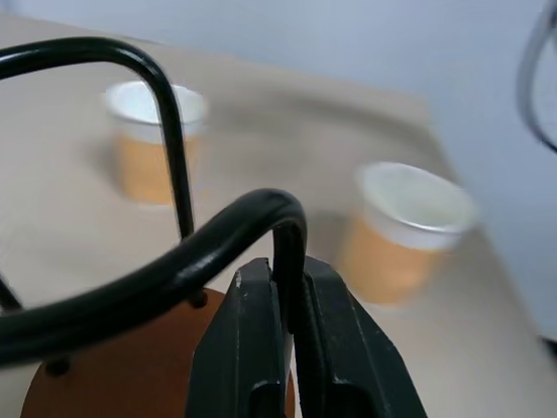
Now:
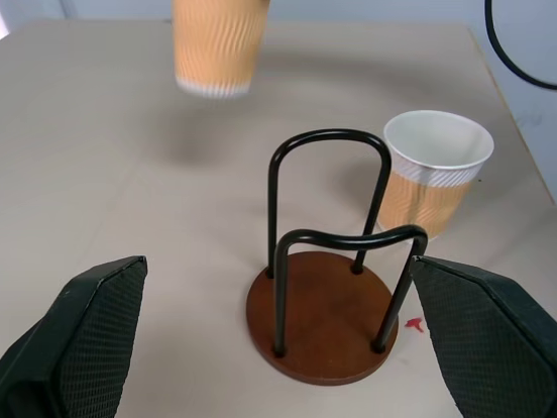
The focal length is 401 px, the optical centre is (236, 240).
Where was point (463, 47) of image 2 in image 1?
[413, 118]
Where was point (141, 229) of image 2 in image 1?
[55, 264]
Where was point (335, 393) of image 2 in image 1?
out of view
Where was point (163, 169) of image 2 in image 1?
[94, 193]
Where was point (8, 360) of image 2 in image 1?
on the gripper
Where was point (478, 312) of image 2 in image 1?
on the gripper
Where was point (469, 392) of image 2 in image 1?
on the gripper
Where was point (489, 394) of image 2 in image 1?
on the gripper
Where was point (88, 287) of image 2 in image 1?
on the gripper
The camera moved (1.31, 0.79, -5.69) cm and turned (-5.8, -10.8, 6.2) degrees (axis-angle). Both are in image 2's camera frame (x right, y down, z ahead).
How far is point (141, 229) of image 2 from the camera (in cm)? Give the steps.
Same point in image 1: (55, 264)
Lens distortion: small
Corrected for the turn = (55, 264) rotated by (5.8, 10.8, -6.2) degrees = (141, 237)
Disparity in y = 237 - 229 = 8 px, too small to triangulate
Depth by eye ≈ 34.9 cm
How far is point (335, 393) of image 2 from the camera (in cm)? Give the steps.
Same point in image 1: out of view, so can't triangulate
Depth by eye ≈ 24.5 cm
